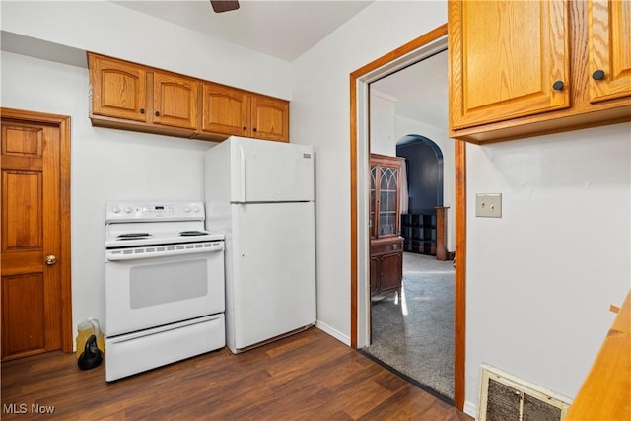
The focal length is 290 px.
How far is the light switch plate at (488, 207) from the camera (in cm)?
157.1
